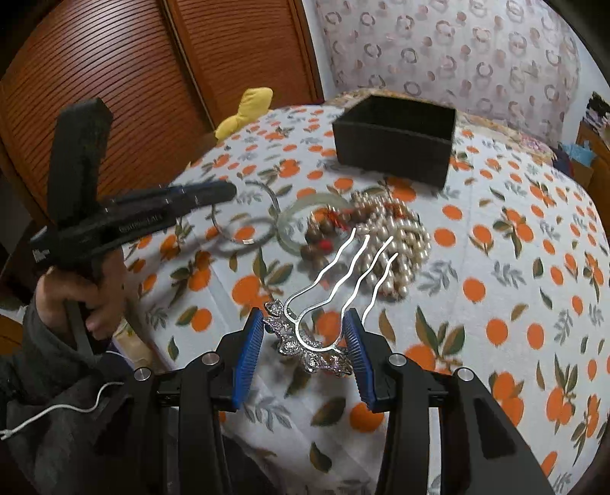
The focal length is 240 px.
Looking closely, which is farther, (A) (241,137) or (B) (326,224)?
(A) (241,137)

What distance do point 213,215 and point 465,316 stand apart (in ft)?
0.872

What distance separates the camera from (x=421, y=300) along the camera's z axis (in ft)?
0.493

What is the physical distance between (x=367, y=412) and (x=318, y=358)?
4.9cm

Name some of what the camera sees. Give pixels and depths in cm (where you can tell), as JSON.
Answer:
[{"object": "wooden sliding door", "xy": [134, 76]}, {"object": "silver hair comb", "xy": [332, 301], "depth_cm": 16.6}]

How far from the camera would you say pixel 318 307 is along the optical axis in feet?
0.544

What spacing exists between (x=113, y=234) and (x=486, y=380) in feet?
0.823

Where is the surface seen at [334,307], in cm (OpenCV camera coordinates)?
(2.2, 3.6, 16.3)

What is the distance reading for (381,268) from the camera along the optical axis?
157mm

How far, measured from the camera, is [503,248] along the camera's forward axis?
0.154 metres

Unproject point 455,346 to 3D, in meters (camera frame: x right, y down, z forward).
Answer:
(0.101, 0.060, 0.125)

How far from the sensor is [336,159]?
275 millimetres

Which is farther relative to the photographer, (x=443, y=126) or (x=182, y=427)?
(x=443, y=126)

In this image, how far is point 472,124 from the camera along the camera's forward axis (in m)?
0.834

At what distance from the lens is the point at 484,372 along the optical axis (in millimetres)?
107

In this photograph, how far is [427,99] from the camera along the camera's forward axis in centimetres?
148.3

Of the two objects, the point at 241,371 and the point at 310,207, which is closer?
the point at 241,371

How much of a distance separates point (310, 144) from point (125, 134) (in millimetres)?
686
